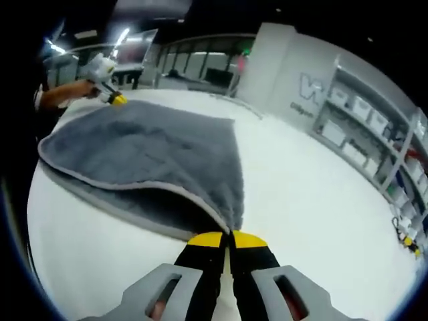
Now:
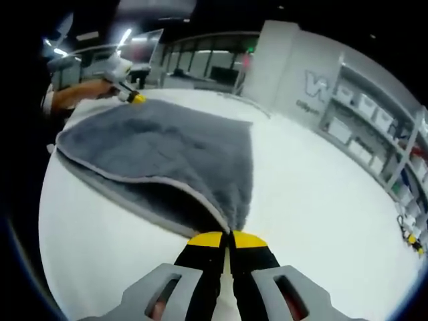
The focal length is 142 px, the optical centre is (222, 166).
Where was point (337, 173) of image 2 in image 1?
[330, 176]
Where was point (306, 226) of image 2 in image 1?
[294, 232]
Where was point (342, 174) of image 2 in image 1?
[335, 177]
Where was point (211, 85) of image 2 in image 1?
[205, 87]
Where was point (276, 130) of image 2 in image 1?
[267, 132]
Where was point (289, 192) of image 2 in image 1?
[277, 195]
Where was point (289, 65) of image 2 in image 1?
[284, 68]
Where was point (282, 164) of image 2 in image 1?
[270, 166]
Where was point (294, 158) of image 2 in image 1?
[284, 160]
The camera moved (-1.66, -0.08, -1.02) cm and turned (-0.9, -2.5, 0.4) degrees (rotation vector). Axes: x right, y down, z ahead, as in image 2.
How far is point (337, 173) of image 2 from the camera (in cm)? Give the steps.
Same point in image 1: (330, 176)
Lens distortion: too large to triangulate
Depth by eye: about 34.4 cm
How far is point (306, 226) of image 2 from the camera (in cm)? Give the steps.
Same point in image 1: (294, 232)
Lens distortion: too large to triangulate
Depth by eye: about 15.2 cm
